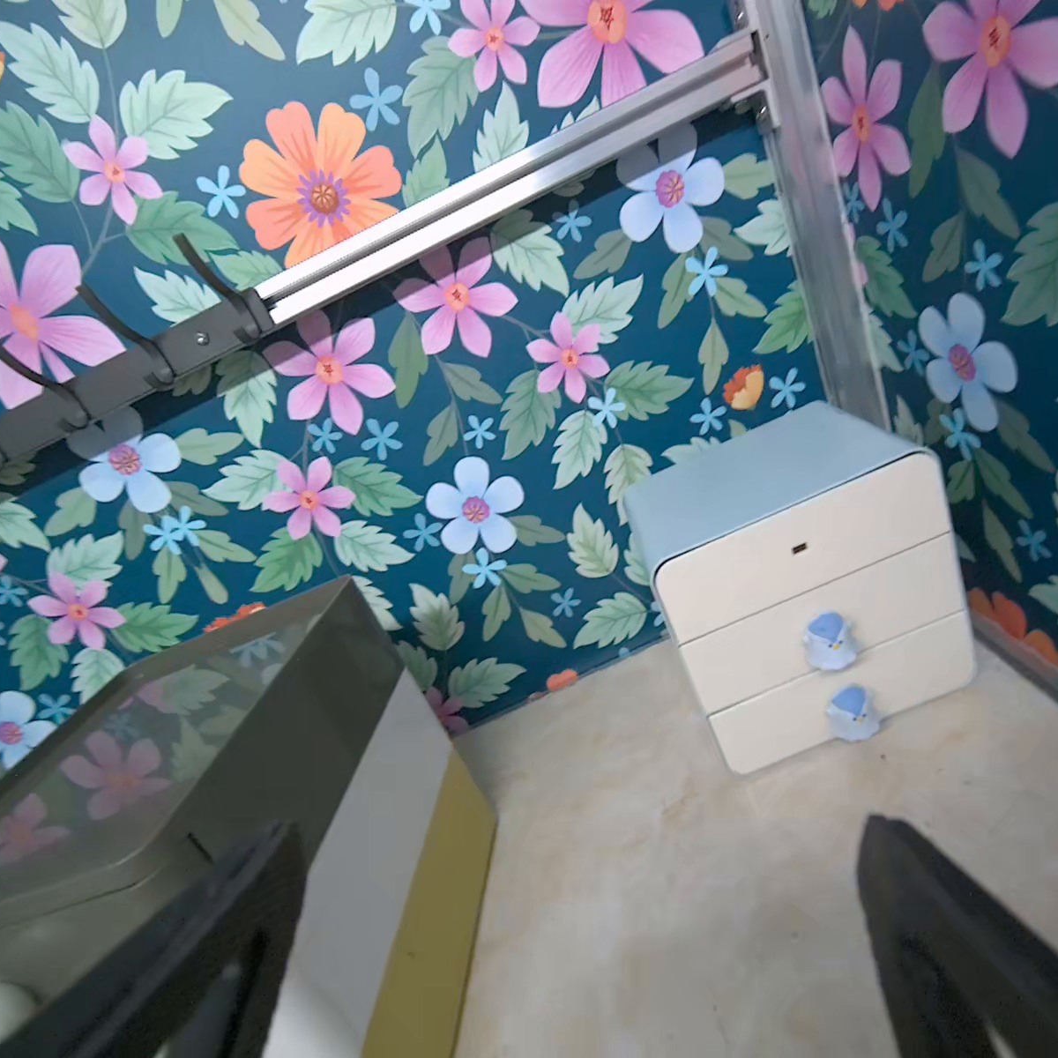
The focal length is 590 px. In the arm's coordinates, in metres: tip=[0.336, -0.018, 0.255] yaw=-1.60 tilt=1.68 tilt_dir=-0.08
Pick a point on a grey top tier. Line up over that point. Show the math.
Grey top tier: pixel (745, 479)
Going straight down, the gripper lands: below the picture
Gap right in the picture ≈ 0.095 m
Gap up in the picture ≈ 0.308 m
Picture right, in the arm's axes = (cos(yaw), sin(yaw)) = (cos(-1.60), sin(-1.60)) = (-0.029, -1.000)
Picture up, in the arm's axes = (-sin(yaw), cos(yaw)) = (1.000, -0.029)
Move = gap right · picture right + gap up · picture up = 0.095 · (-0.029, -1.000) + 0.308 · (1.000, -0.029) = (0.305, -0.104) m
New position = tip + move = (0.336, -0.018) + (0.305, -0.104) = (0.641, -0.122) m
Distance to move = √(0.305² + (-0.104)²) = 0.322 m
Lined up before moving (within 0.02 m)? 0.322 ≥ 0.02, so no
